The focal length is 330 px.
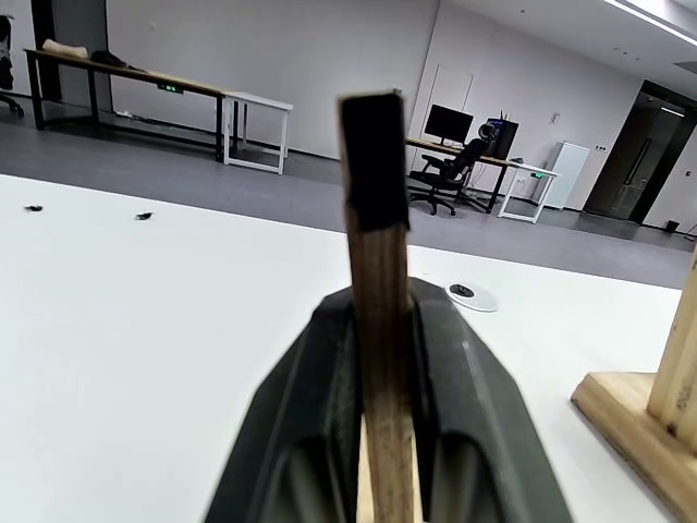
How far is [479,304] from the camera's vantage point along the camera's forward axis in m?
0.378

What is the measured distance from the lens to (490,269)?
0.485 meters

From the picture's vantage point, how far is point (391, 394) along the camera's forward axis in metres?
0.081

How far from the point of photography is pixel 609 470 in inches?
8.22

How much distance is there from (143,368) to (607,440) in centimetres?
31.1

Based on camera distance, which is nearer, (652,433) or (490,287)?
(652,433)

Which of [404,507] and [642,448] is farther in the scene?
[642,448]

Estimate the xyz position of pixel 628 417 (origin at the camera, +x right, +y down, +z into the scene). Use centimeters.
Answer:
(17.9, 9.4, 22.2)

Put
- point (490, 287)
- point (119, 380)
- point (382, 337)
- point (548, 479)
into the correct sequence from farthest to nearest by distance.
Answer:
point (490, 287) > point (119, 380) > point (382, 337) > point (548, 479)

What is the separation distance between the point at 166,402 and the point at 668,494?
29.4 cm

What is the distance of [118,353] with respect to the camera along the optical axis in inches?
8.00

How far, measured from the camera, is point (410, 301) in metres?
0.073

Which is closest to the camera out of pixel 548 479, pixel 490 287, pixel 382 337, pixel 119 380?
pixel 548 479

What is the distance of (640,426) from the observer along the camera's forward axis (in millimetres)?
214

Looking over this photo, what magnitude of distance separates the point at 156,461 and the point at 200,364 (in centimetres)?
6.4

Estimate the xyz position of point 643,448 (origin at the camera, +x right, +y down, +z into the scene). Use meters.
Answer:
(0.178, 0.108, 0.208)

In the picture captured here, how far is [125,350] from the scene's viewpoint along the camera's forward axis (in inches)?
8.12

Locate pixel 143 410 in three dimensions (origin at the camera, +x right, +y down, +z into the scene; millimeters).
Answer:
(-117, 70, 175)

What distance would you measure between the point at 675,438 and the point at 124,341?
359 mm

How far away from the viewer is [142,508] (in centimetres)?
13.7

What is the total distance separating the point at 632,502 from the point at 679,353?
0.097 meters

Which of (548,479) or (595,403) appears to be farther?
(595,403)

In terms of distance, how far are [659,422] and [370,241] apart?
0.883 ft
